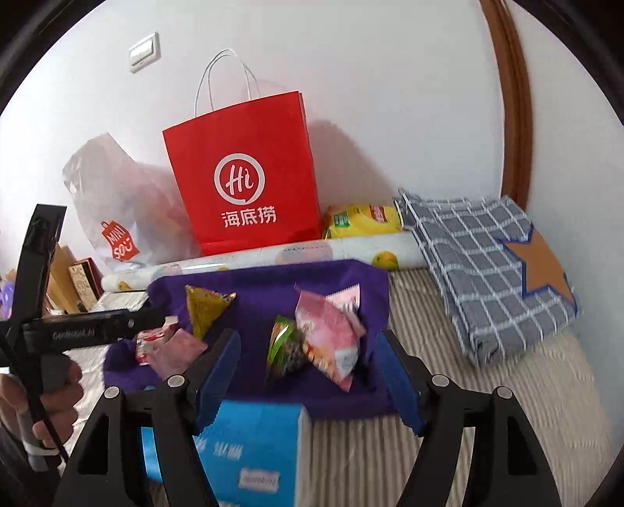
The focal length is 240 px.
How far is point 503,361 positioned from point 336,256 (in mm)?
261

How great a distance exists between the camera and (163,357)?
0.759ft

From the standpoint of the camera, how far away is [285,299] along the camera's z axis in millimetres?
327

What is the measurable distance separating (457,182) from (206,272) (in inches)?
20.96

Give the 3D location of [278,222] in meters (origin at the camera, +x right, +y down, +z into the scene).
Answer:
(-0.046, -0.077, 0.375)

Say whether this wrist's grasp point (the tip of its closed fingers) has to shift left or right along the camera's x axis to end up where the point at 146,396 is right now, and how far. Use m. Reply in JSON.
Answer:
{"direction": "left", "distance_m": 0.060}

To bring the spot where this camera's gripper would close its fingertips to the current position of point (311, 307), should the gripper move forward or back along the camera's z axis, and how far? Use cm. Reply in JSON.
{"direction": "forward", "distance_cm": 8.1}

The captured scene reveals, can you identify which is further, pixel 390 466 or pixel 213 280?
pixel 213 280

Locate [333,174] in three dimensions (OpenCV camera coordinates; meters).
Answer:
(0.051, -0.192, 0.448)

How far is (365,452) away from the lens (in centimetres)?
15.9

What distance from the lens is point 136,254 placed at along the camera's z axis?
0.38m

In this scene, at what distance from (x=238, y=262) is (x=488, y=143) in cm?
57.6

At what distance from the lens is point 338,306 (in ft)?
0.91

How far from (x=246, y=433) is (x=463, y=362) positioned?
22.6 centimetres

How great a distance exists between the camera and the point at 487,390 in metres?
0.17

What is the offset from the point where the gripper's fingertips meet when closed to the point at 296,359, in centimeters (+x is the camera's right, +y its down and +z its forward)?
(-1.2, 4.8, 8.9)

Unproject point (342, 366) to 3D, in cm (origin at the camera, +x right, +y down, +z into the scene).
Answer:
(2.8, 7.8, 18.6)

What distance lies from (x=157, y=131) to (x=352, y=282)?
1.679ft

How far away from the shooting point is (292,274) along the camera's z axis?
342 mm

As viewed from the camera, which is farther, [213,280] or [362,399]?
[213,280]

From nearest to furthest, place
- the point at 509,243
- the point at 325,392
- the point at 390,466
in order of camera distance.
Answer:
the point at 390,466 < the point at 325,392 < the point at 509,243

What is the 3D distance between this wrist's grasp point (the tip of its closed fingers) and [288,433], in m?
0.07

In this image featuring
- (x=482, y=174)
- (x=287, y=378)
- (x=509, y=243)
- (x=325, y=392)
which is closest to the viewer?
(x=325, y=392)

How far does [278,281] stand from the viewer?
346 millimetres

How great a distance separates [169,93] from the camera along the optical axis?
1.111ft

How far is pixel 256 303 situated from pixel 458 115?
531 millimetres
